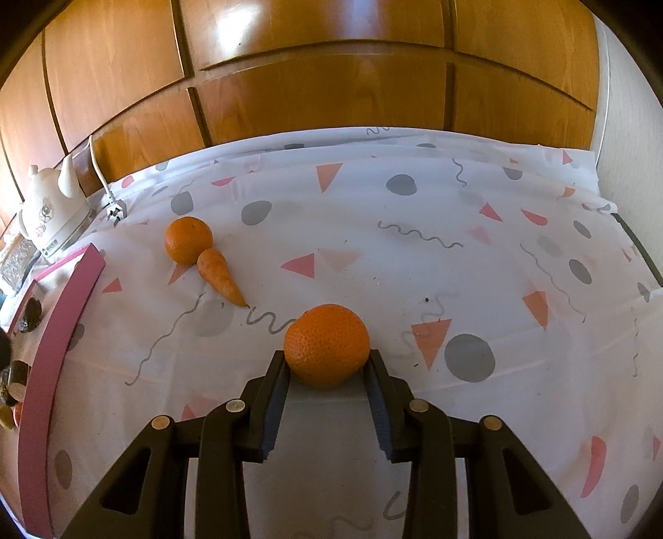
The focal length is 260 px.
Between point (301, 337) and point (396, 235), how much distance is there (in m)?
0.118

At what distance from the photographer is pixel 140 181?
32.4 cm

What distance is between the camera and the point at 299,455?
0.307ft

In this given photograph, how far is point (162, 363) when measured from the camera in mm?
126

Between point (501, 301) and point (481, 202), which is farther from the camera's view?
point (481, 202)

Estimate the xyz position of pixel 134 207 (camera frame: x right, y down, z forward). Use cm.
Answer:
(-29.2, -12.5, 29.5)

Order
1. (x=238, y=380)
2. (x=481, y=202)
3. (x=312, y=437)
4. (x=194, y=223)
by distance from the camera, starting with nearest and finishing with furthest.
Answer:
(x=312, y=437) → (x=238, y=380) → (x=194, y=223) → (x=481, y=202)

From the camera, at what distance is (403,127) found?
0.312 meters

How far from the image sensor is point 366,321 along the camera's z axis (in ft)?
0.450

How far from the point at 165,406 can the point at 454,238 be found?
223 mm

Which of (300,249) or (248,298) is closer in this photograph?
(248,298)

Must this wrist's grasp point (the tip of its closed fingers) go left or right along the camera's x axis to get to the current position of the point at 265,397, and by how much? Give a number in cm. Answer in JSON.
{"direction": "left", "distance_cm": 2.2}

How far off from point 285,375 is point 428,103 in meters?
0.393

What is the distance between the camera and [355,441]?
0.314 ft

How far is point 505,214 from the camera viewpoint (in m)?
0.192

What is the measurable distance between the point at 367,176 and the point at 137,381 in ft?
0.807

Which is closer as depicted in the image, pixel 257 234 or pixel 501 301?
pixel 501 301

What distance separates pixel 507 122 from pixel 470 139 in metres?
0.096

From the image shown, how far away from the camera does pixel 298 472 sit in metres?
0.088

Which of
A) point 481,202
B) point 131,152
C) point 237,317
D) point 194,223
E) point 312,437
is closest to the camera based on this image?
point 312,437

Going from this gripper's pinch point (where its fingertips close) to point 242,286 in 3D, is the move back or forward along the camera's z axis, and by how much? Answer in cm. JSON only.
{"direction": "forward", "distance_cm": 3.5}

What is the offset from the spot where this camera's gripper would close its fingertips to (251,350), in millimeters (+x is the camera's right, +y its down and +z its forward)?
(-41, -3, 2)

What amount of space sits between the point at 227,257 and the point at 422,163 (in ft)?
0.646

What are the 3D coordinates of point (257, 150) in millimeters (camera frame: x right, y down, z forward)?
(-100, -203, 324)

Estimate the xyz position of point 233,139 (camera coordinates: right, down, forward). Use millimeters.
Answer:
(-145, -235, 333)

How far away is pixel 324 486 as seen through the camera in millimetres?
83

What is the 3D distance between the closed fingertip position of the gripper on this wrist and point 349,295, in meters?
0.041
